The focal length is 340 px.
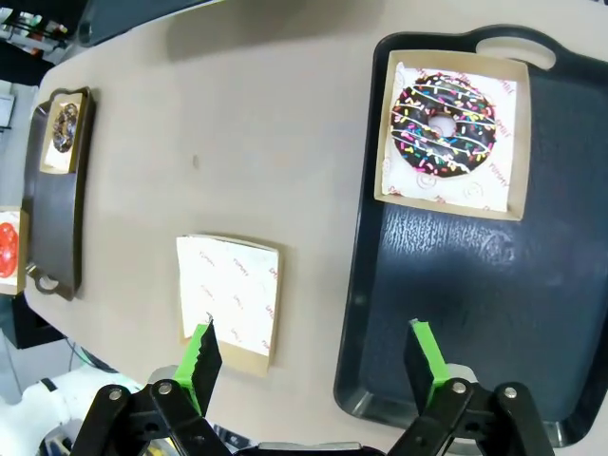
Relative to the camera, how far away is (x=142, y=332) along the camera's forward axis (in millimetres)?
473

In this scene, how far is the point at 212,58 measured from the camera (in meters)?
0.403

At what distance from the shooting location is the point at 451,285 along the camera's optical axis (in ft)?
0.994

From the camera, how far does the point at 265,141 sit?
1.236 feet

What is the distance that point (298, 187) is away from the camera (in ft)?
1.194

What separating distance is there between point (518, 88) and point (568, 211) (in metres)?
0.123

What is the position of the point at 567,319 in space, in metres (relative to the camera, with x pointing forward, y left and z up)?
(0.259, -0.255, -0.081)

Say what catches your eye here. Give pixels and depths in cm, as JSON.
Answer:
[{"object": "dark purple donut", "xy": [445, 124], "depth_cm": 26.3}, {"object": "empty paper-lined box", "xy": [231, 300], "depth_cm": 40.1}]

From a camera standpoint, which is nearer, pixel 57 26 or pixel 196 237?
pixel 196 237

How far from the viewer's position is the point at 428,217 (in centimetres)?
30.9

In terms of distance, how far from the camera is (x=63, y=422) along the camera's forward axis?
22.45 inches

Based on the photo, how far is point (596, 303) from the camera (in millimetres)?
246

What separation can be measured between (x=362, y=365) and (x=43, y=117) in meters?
0.807

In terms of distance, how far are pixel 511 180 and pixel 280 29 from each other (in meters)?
0.307

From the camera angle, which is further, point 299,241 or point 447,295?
point 299,241

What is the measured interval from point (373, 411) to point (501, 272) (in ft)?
0.619

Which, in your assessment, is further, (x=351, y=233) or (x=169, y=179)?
(x=169, y=179)

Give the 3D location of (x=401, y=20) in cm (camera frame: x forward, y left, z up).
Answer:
(31.1, -10.4, 23.2)
